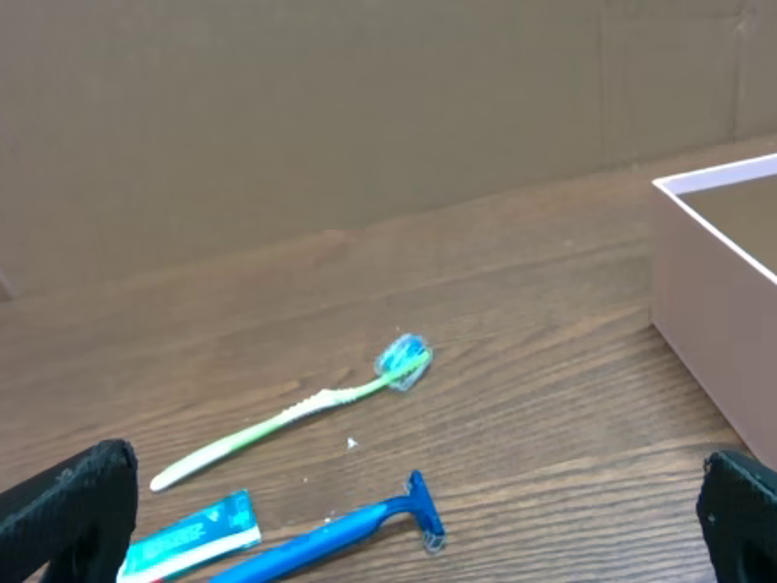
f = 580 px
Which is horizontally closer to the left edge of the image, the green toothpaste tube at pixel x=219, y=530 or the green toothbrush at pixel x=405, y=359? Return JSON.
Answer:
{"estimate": "the green toothpaste tube"}
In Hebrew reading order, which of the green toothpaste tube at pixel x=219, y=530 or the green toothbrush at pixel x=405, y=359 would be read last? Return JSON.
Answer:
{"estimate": "the green toothpaste tube"}
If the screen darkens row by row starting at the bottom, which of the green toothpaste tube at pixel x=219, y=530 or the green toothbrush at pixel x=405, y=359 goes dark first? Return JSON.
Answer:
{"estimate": "the green toothpaste tube"}
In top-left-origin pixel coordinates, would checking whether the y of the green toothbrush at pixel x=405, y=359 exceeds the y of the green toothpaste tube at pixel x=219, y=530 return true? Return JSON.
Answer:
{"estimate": "no"}
